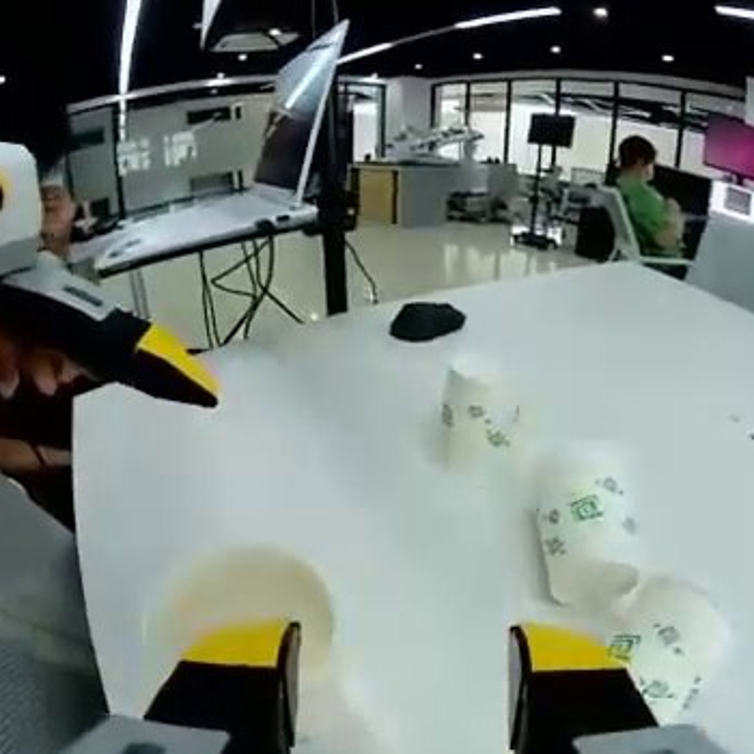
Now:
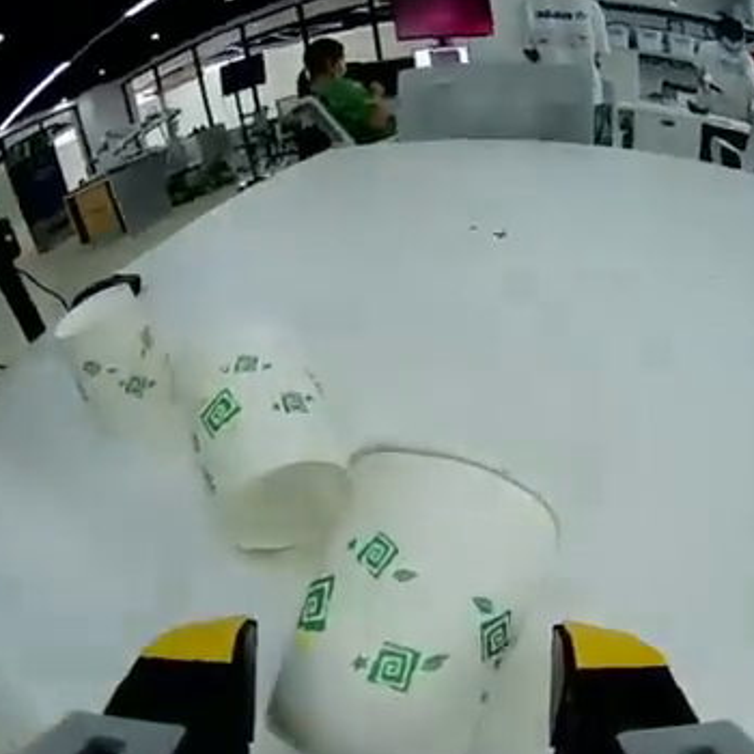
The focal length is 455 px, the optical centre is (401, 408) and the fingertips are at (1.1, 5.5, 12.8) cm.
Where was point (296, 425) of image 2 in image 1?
[629, 541]
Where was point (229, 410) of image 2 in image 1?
[594, 511]
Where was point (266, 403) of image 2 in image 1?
[617, 519]
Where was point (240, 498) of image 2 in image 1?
[575, 567]
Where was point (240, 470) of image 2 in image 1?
[587, 550]
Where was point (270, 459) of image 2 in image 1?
[610, 554]
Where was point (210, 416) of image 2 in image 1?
[578, 508]
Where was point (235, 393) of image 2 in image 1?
[601, 502]
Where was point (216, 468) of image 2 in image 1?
[569, 540]
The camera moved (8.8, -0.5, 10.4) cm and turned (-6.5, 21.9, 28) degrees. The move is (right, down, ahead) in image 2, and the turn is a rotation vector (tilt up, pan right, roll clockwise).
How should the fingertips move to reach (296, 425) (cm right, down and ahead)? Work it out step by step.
Same point in image 1: (629, 541)
Lens distortion: too large to triangulate
Estimated depth ≈ 16.1 cm
Right of the camera = (x − centre x) × depth / focal length = (296 − 401) × 16.1 / 455 = -3.7 cm
Down from the camera = (y − centre y) × depth / focal length = (425 − 408) × 16.1 / 455 = 0.6 cm
From the fingertips = (right, down, depth) − fingertips = (-3.7, 0.6, 16.1) − (1.1, 5.5, 12.8) = (-4.8, -4.9, 3.3) cm
Between the fingers? no
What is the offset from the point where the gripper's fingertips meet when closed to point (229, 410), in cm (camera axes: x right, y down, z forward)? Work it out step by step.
Same point in image 1: (594, 511)
Lens distortion: too large to triangulate
Estimated depth ≈ 16.1 cm
Right of the camera ≈ -6.4 cm
Down from the camera ≈ 0.1 cm
From the fingertips = (right, down, depth) − fingertips = (-6.4, 0.1, 16.1) − (1.1, 5.5, 12.8) = (-7.5, -5.4, 3.3) cm
Between the fingers? no
